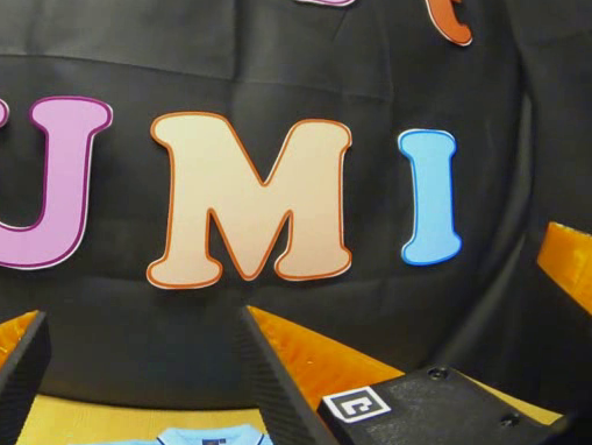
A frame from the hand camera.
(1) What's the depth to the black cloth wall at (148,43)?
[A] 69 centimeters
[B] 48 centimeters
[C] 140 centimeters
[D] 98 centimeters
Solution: [B] 48 centimeters
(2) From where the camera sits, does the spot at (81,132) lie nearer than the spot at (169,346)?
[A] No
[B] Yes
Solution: [B] Yes
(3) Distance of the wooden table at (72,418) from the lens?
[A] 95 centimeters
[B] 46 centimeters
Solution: [B] 46 centimeters
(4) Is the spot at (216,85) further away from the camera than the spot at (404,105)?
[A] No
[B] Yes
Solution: [A] No
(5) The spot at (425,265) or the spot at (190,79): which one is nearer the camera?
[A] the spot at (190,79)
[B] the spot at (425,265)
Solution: [A] the spot at (190,79)
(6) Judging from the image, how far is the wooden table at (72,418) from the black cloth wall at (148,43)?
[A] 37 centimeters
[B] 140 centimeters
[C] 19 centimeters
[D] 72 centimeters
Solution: [D] 72 centimeters
